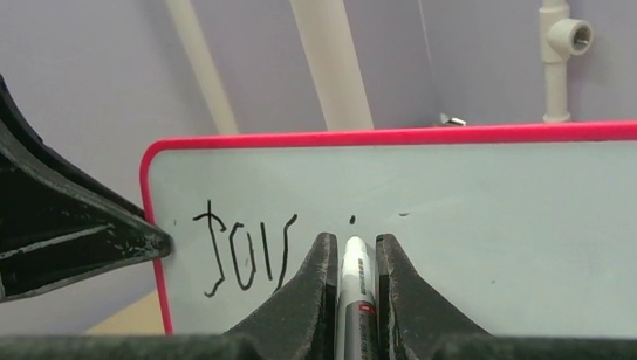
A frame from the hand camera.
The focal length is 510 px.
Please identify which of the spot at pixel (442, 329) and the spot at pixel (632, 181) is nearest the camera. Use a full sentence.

From the camera's viewpoint, the closer of the spot at pixel (442, 329) and the spot at pixel (632, 181) is the spot at pixel (442, 329).

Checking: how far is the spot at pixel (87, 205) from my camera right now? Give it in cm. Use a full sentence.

The distance between the camera and the spot at pixel (87, 205) comes out to 26.1cm.

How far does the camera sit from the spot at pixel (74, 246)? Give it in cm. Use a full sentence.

The distance between the lens and the spot at pixel (74, 246) is 26.4cm.

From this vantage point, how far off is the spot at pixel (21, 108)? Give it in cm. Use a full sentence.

The spot at pixel (21, 108) sits 56.4cm from the camera.

